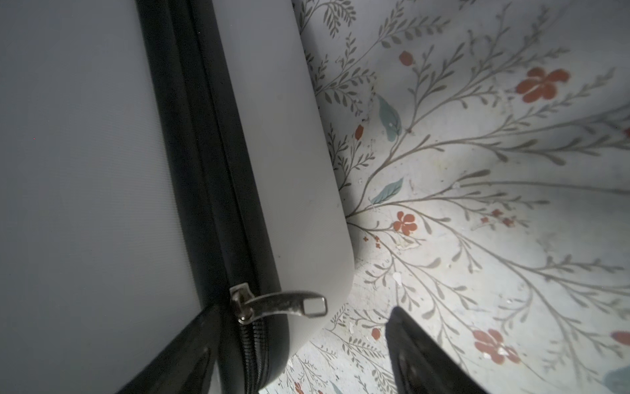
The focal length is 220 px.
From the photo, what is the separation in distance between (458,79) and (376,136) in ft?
0.175

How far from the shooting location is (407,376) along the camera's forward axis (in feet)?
0.268

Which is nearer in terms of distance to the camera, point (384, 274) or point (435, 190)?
point (435, 190)

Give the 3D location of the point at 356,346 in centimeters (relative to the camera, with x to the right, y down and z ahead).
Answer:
(3.6, 12.6, 20.6)

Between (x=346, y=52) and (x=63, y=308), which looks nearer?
(x=63, y=308)

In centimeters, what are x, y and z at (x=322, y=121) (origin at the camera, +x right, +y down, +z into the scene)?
(0.6, -6.0, 18.8)

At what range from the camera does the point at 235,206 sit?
95 millimetres

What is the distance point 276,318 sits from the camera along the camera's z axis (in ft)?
0.340

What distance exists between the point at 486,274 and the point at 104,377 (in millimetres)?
171

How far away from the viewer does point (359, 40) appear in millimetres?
155

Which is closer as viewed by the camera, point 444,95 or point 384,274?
point 444,95

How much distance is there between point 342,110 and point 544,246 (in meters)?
0.136

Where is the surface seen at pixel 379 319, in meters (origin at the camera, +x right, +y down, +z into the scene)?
(0.051, 0.092, 0.184)

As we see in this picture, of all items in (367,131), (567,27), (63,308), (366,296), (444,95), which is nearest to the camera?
(63,308)

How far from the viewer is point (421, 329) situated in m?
0.079

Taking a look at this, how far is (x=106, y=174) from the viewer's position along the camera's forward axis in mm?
73

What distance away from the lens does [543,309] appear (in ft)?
0.375

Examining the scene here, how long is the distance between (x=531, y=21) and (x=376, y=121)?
0.259 feet

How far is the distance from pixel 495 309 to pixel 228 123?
0.165 meters

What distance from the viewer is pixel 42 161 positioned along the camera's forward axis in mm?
63

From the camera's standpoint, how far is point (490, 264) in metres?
0.126

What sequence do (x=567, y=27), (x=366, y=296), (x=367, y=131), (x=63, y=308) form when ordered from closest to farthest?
(x=63, y=308)
(x=567, y=27)
(x=367, y=131)
(x=366, y=296)

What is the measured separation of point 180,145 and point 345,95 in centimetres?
12.5
